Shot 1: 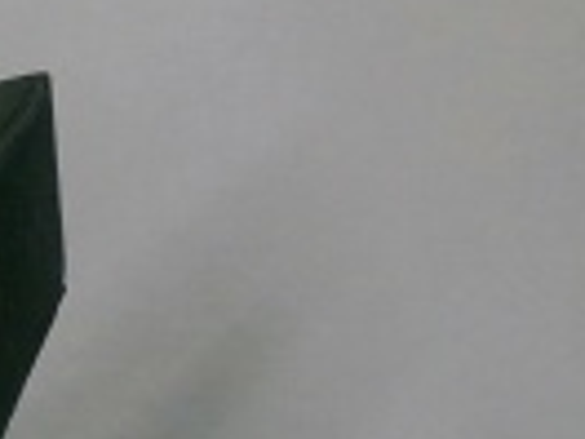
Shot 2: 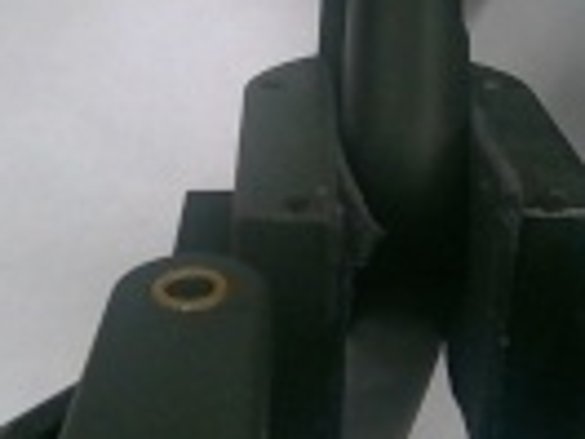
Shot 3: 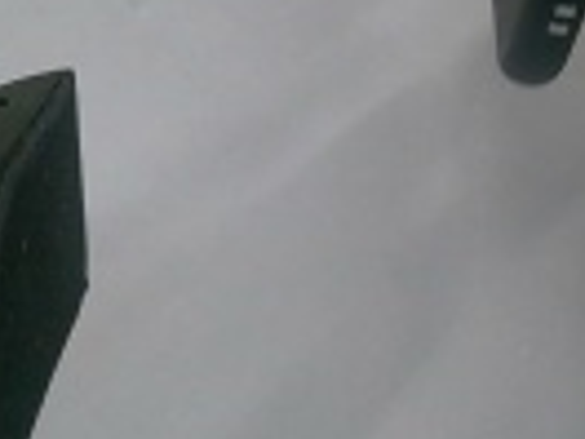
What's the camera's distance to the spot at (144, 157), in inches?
8.9 inches.
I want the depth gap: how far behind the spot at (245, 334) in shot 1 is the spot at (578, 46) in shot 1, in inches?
2.5 inches.
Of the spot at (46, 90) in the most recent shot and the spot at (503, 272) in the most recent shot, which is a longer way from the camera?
The spot at (503, 272) in the most recent shot.
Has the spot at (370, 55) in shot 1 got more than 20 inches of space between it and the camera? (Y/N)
N.
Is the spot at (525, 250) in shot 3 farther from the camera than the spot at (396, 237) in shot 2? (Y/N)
Y.
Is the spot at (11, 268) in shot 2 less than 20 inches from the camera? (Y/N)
Y.
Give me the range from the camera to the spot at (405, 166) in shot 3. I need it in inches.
9.8 inches.
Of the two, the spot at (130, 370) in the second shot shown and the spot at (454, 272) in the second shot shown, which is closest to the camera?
The spot at (130, 370) in the second shot shown.
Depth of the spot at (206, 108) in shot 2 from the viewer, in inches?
11.4 inches.
